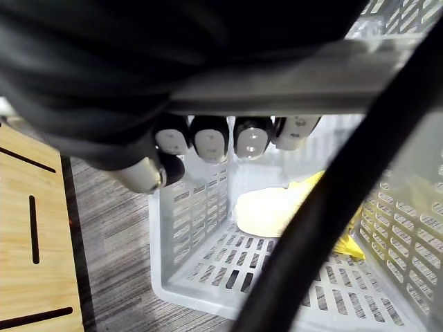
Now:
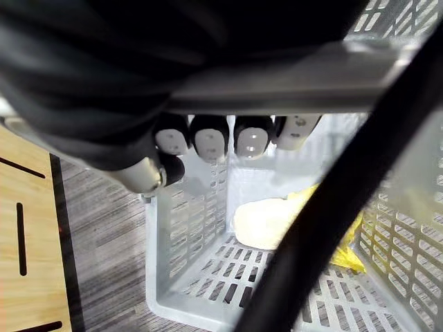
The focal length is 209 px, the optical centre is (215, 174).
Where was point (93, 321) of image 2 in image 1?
[102, 308]
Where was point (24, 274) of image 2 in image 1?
[37, 262]
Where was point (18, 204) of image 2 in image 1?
[30, 197]
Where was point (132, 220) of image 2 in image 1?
[138, 213]
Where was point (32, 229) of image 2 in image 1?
[44, 220]
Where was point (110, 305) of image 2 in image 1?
[118, 293]
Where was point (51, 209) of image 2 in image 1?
[62, 202]
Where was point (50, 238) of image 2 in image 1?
[61, 229]
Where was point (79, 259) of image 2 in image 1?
[88, 250]
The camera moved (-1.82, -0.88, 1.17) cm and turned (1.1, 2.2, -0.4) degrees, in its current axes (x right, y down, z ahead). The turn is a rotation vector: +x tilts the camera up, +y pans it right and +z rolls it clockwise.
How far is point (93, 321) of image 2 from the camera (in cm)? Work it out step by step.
In image 1: (102, 308)
Lens distortion: small
Corrected for the turn = (102, 308) rotated by (-1.1, -2.2, 0.4) degrees = (89, 316)
Parallax in y = 316 - 321 = -5 px, too small to triangulate
Depth ≈ 63.6 cm
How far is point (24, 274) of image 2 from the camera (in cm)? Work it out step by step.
In image 1: (37, 262)
Lens distortion: small
Corrected for the turn = (37, 262) rotated by (-1.1, -2.2, 0.4) degrees = (20, 269)
Parallax in y = 269 - 274 = -5 px, too small to triangulate
Depth ≈ 52.3 cm
